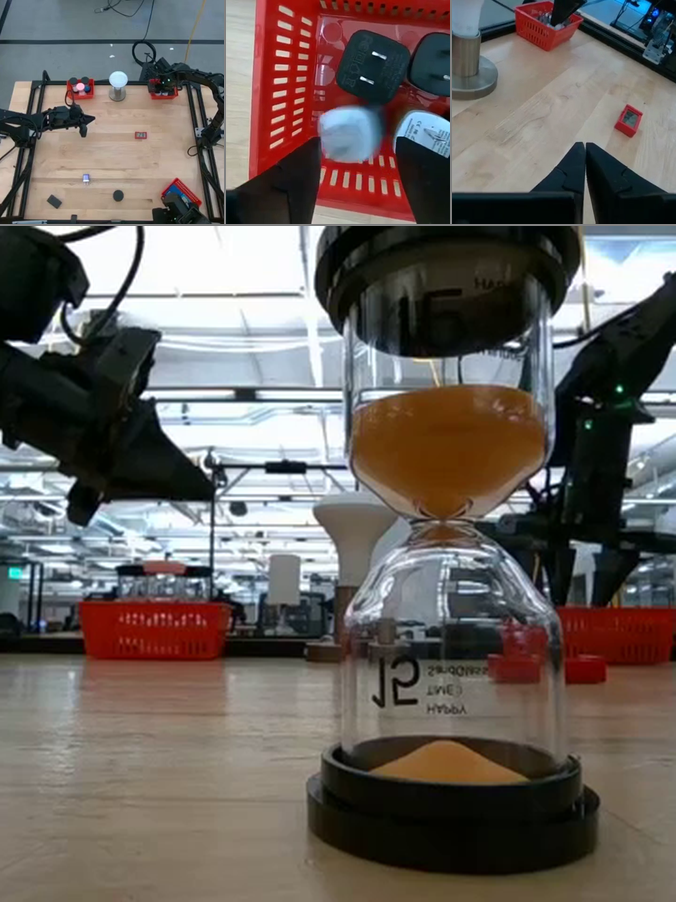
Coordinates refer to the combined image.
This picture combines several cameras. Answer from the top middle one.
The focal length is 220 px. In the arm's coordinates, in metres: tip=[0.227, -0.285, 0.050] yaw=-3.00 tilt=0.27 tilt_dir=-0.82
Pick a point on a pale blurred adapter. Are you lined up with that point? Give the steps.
Pale blurred adapter: at (351, 134)
Where the gripper would land: (358, 146)
Error right in the image: about -0.004 m
Error up in the image: about 0.007 m
Image right, in the arm's axes = (cos(yaw), sin(yaw)) = (cos(-3.00), sin(-3.00)) = (-0.990, -0.141)
Image up, in the arm's axes = (-sin(yaw), cos(yaw)) = (0.141, -0.990)
Move = error right * image right + error up * image up = -0.004 * (-0.990, -0.141) + 0.007 * (0.141, -0.990) = (0.005, -0.006) m
New position = tip + move = (0.227, -0.285) + (0.005, -0.006) = (0.232, -0.291) m
Distance to move = sqrt(0.005^2 + (-0.006)^2) = 0.008 m
Lined up (within 0.02 m)? 0.008 < 0.02, so yes
